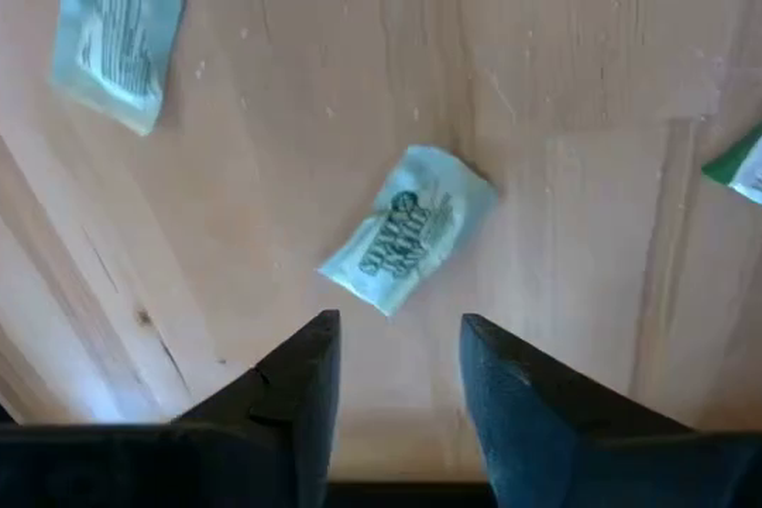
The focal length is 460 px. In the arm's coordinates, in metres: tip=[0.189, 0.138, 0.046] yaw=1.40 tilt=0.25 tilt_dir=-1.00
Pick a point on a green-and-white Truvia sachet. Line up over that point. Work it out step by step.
Green-and-white Truvia sachet: pixel (116, 34)
Where the gripper would land: (425, 241)
Error right in the picture ≈ -0.091 m
Error up in the picture ≈ 0.063 m
Picture right, in the arm's axes = (cos(yaw), sin(yaw)) = (cos(1.40), sin(1.40)) = (0.170, 0.985)
Picture up, in the arm's axes = (-sin(yaw), cos(yaw)) = (-0.985, 0.170)
Move = error right × picture right + error up × picture up = -0.091 × (0.170, 0.985) + 0.063 × (-0.985, 0.170) = (-0.078, -0.079) m
New position = tip + move = (0.189, 0.138) + (-0.078, -0.079) = (0.111, 0.059) m
Length of the move = √((-0.078)² + (-0.079)²) = 0.111 m
Lined up before the move (within 0.02 m)? 0.111 ≥ 0.02, so no
